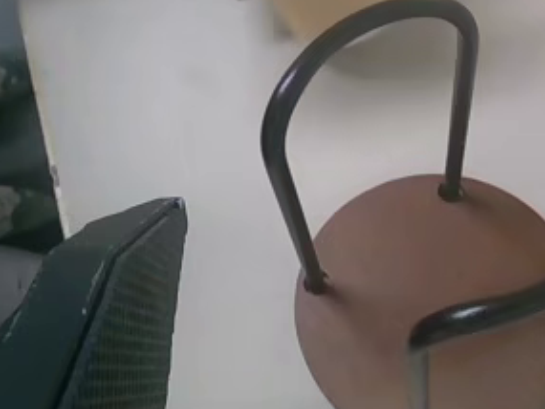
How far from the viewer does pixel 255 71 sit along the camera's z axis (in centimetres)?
34.0

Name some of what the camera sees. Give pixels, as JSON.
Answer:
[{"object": "holder", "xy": [435, 304]}]

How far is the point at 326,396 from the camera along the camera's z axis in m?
0.268

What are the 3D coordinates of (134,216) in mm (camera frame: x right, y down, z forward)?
(-17, 1, 95)

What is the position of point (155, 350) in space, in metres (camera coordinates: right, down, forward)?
(-0.013, 0.017, 0.090)

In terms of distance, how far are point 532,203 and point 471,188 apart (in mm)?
25

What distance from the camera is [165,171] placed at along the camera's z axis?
0.326m

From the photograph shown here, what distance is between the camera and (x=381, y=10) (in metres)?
0.186

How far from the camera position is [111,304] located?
0.248 feet

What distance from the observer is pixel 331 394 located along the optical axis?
0.267 m

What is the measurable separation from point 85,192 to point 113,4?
4.01 inches

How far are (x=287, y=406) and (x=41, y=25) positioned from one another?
0.222 m

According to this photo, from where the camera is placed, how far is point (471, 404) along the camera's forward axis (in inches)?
10.15

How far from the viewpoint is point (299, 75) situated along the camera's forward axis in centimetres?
18.1
